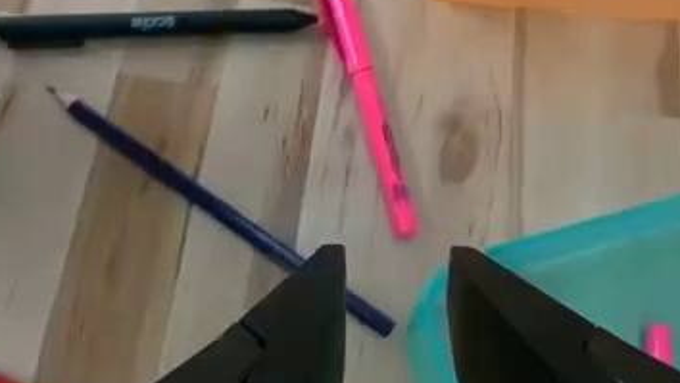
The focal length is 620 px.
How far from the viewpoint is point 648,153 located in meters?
0.293

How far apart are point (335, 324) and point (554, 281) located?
0.209 meters

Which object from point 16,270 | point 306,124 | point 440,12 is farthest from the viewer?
point 440,12

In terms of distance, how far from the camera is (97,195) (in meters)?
0.255

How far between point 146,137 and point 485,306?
0.209 metres

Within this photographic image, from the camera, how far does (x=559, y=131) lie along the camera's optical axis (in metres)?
0.290

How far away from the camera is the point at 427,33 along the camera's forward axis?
0.968 feet

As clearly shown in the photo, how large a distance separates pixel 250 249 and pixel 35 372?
0.091 meters

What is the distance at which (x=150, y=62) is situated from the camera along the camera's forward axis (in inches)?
10.76

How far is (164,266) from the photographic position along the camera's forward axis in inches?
9.88

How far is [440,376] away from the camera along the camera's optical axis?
0.829 feet

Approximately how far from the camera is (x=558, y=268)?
0.271 m

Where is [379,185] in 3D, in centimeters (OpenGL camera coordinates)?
(1.7, 0.3, -27.1)

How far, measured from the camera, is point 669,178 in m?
0.290

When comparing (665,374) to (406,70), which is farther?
(406,70)

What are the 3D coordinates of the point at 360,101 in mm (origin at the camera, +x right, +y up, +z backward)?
(9, 40, -277)

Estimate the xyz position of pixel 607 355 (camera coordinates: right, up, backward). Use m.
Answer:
(0.030, -0.018, -0.068)

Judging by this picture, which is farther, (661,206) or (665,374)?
(661,206)

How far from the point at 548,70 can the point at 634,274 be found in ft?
0.337

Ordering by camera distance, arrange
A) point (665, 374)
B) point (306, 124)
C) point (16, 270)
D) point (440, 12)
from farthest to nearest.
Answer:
point (440, 12) > point (306, 124) > point (16, 270) > point (665, 374)

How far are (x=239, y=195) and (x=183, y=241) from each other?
0.029m

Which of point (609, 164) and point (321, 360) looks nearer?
point (321, 360)

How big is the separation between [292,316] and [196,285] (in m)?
0.183
